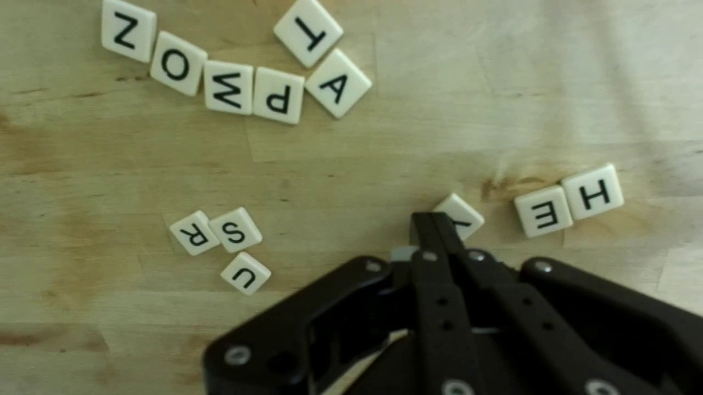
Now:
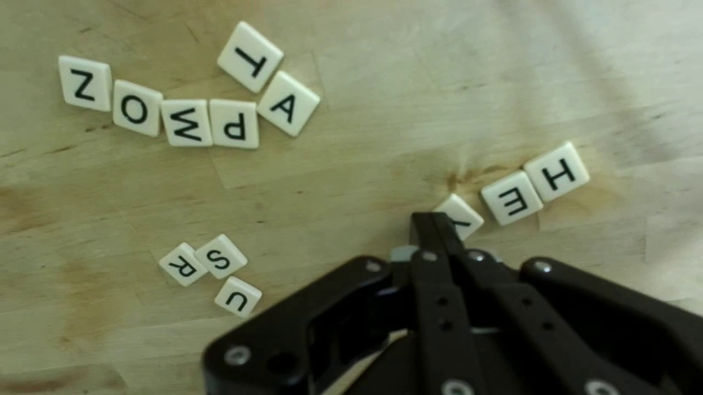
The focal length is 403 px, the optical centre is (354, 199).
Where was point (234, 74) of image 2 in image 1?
[289, 44]
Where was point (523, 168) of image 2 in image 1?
[560, 183]
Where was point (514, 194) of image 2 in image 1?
[547, 208]
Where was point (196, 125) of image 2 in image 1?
[238, 91]
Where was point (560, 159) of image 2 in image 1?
[599, 179]
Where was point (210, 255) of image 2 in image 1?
[225, 227]
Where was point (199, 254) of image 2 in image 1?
[213, 225]
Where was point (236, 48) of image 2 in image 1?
[296, 18]
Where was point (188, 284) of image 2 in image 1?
[196, 254]
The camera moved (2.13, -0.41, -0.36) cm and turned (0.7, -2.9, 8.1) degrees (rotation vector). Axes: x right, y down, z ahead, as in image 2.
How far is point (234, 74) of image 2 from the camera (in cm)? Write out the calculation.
Same point in image 1: (289, 44)
Lens distortion: small
Without the rotation = (289, 44) rotated by (-0.7, 2.9, -8.1) degrees = (289, 60)
Parallax in x = 289 − 234 = 55 px
Pixels from centre = 289 − 354 = -65 px
Depth = (focal length × move right − pixels from centre × move ahead) ÷ parallax = (403 × 2.13 − (-65) × (-0.36)) ÷ 55 = (858.39 − 23.4) ÷ 55 = 834.99 ÷ 55 = 15.2 cm
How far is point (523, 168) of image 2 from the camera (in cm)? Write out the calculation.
Same point in image 1: (560, 183)
Lens distortion: small
Without the rotation = (560, 183) rotated by (-0.7, 2.9, -8.1) degrees = (582, 156)
Parallax in x = 582 − 523 = 59 px
Pixels from centre = 582 − 354 = 228 px
Depth = (focal length × move right − pixels from centre × move ahead) ÷ parallax = (403 × 2.13 − 228 × (-0.36)) ÷ 59 = (858.39 − (-82.08)) ÷ 59 = 940.47 ÷ 59 = 15.9 cm
